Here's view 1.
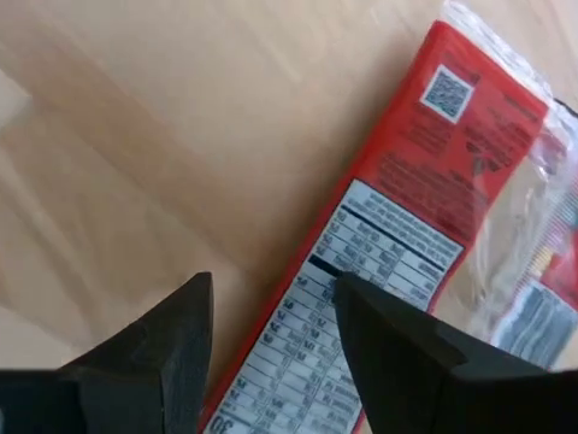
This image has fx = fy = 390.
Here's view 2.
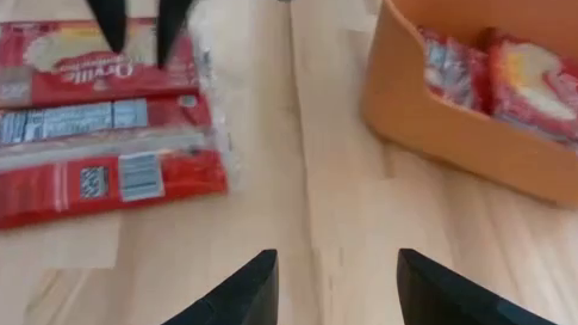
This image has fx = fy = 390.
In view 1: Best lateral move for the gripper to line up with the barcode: right.
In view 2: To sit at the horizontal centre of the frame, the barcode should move right.
